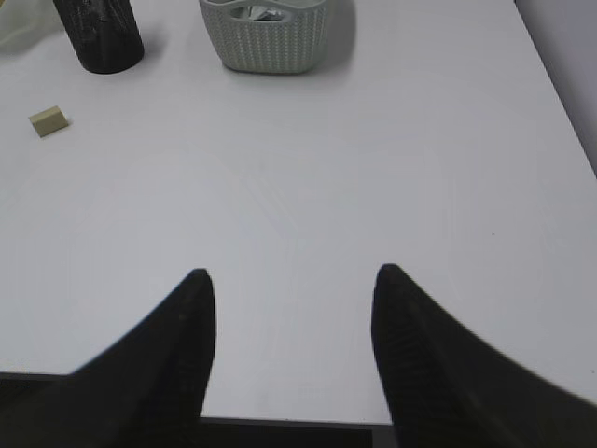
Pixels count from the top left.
- How far left or right should I steer the arm to line up with the tan eraser located at (50, 120)? Report lengths in cm. A rough figure will do. Count left as positive.
= +24
- Does the TCP fall short of the basket located at (289, 44) after 27 cm along its heading? (yes/no)
= Yes
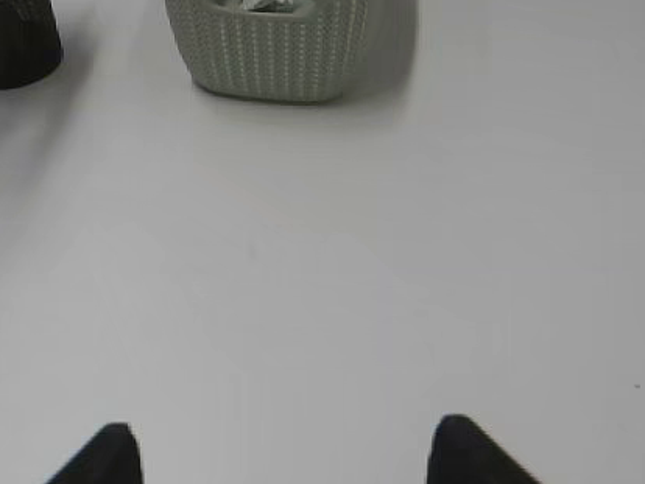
- How far left or right should I steer the arm to line up with the basket located at (304, 53)? Report lengths in cm. A rough figure will do. Positive means left.
= -2
- Does the TCP fall short of the basket located at (304, 53) after 79 cm along its heading? (yes/no)
= No
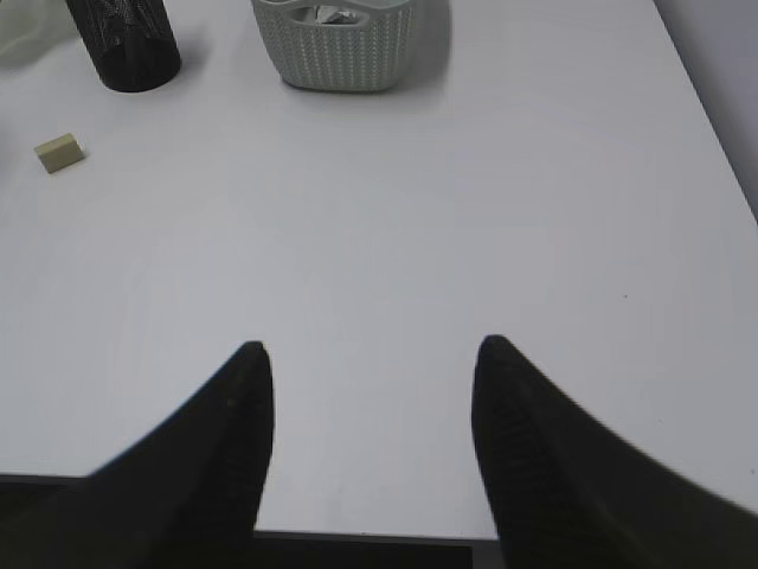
- How far left or right should I steer the arm to line up with the tan eraser located at (59, 153)? Report lengths in cm. A rough figure will do. Positive means left.
= +25
- Does the TCP fall short of the basket located at (364, 56) after 66 cm along its heading? (yes/no)
= No
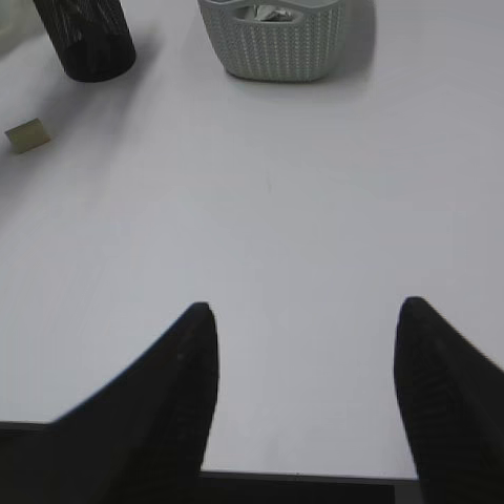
- How far left or right should I steer the arm to line up with the yellow eraser located at (30, 135)? Report lengths in cm. A rough figure will do. Positive means left.
= +25
- Does the TCP fall short of the basket located at (298, 49) after 30 cm along its heading? (yes/no)
= Yes
